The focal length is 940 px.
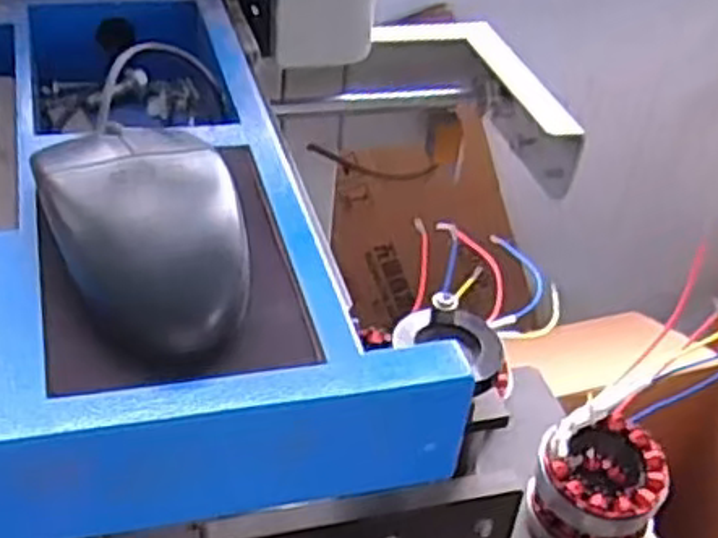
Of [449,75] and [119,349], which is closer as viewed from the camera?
[119,349]

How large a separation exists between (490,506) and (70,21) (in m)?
0.356

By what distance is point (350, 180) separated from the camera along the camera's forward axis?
1.441m

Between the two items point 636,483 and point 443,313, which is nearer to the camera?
point 443,313

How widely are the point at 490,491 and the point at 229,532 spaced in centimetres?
15.5

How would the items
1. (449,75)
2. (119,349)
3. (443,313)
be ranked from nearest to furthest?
(119,349)
(443,313)
(449,75)

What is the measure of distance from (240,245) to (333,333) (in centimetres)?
4.0

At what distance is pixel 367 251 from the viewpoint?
4.926ft

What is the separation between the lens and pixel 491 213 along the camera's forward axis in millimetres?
1448

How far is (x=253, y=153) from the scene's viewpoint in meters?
0.369

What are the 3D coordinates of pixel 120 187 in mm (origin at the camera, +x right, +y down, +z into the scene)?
(-73, -25, 289)

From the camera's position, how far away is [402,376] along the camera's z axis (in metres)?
0.282

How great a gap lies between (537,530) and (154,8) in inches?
16.90

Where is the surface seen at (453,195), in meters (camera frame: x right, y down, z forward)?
(0.143, -0.111, 1.451)

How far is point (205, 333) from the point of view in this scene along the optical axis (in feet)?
0.919

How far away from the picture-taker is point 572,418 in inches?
25.99

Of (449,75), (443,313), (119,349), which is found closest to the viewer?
(119,349)

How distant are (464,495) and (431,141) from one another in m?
0.227

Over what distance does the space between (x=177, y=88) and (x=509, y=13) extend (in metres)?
0.921

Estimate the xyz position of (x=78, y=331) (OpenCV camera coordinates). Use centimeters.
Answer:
(-8.5, 1.9, 28.3)

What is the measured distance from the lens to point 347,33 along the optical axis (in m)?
0.534

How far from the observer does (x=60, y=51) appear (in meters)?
0.468
